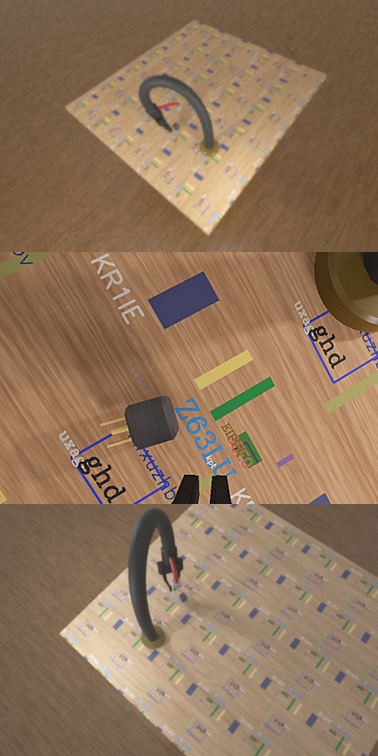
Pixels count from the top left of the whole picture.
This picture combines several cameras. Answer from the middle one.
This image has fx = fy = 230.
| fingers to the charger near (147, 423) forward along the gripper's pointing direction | 0.011 m. |
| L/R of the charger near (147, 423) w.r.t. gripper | Left. |
